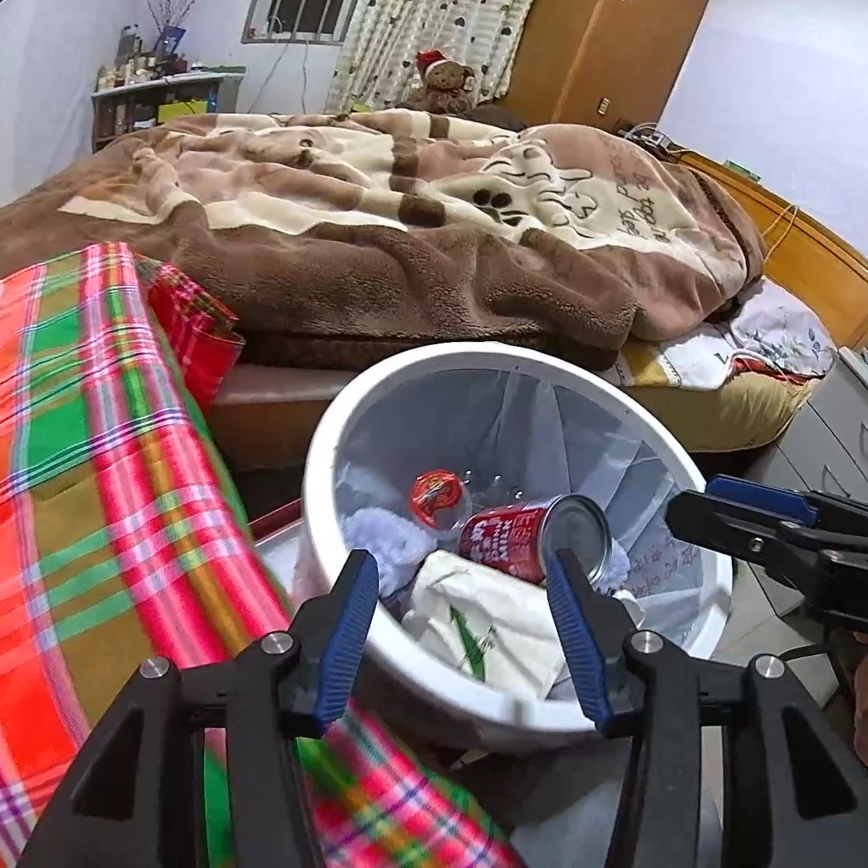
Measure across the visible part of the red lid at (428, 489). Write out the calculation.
Actual span ≈ 2.9 cm
Opposite edges: (416, 479), (450, 508)
Apparent span = √((450 - 416)² + (508 - 479)²) = 45 px
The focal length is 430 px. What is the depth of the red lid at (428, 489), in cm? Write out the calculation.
Distance from the camera = focal length × actual span / apparent span = 430 × 2.9 / 45 = 27.7 cm
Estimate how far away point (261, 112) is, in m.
1.59
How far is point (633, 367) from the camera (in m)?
0.61
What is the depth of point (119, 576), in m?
0.13
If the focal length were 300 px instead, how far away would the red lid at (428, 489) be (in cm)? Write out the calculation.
Distance from the camera = focal length × actual span / apparent span = 300 × 2.9 / 45 = 19.3 cm
